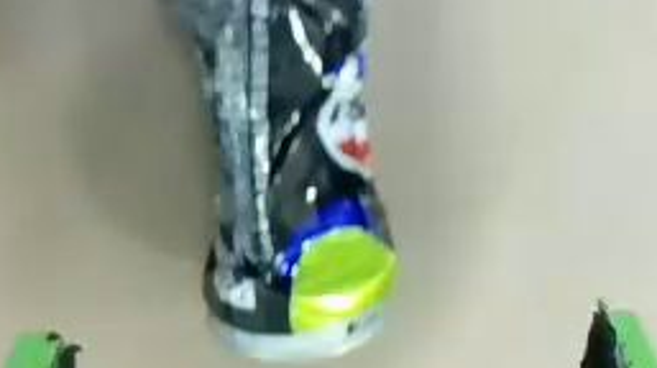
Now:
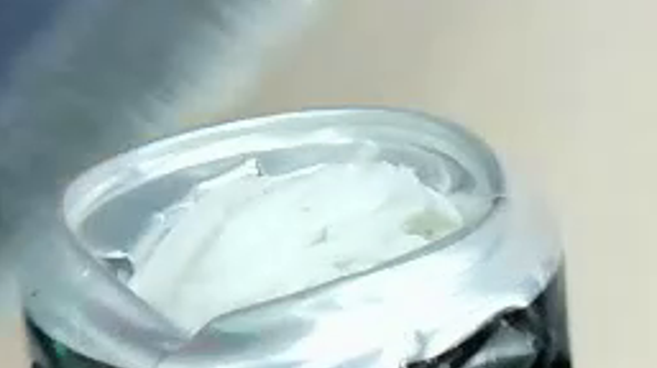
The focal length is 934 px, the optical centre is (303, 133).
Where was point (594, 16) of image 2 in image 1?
out of view
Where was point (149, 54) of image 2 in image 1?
out of view
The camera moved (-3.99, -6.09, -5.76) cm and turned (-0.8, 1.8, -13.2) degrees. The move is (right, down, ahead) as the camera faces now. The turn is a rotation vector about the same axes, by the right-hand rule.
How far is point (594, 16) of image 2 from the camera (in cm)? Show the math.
In image 1: out of view, so can't triangulate
Depth by eye ≈ 30.6 cm
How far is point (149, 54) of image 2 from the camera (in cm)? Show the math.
In image 1: out of view, so can't triangulate
Depth by eye ≈ 28.2 cm
